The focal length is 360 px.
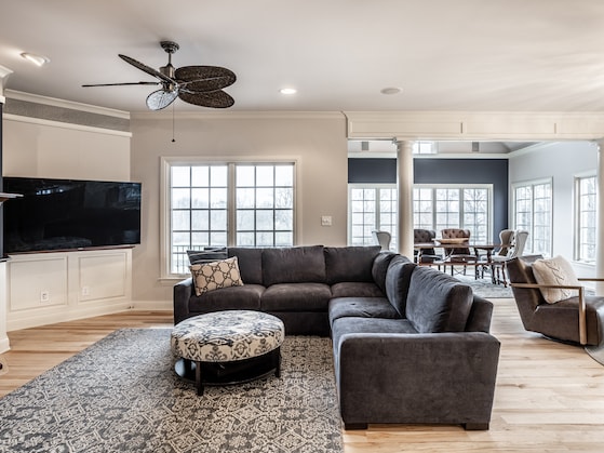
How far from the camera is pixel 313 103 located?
179 inches

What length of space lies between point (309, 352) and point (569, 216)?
20.6 feet

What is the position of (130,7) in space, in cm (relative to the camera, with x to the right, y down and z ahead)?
(-116, -149, 246)

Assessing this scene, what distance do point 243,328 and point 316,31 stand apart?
234 centimetres

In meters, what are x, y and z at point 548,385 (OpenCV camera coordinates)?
(1.83, 1.18, 2.63)

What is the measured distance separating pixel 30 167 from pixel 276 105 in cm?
300

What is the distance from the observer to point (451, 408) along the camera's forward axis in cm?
206

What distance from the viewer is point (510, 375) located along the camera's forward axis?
2808mm

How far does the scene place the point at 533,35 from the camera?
9.02 feet

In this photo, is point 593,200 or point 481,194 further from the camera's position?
point 481,194

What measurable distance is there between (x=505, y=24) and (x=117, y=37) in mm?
2990

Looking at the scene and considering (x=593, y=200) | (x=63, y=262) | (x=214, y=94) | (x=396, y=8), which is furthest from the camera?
(x=593, y=200)

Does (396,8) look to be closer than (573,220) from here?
Yes

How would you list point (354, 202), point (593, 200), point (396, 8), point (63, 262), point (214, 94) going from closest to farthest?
point (396, 8), point (214, 94), point (63, 262), point (593, 200), point (354, 202)

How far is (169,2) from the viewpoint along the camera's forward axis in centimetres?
240

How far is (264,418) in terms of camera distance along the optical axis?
2.23m

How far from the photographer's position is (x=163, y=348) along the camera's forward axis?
11.3 ft

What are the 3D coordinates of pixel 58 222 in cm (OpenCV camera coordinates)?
(-285, -5, 430)

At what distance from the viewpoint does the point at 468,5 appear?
2.38 m

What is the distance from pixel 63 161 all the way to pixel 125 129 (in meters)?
0.88

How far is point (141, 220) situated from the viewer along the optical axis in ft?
16.4

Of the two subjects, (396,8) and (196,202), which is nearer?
(396,8)

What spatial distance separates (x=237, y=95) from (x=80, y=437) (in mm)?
3542
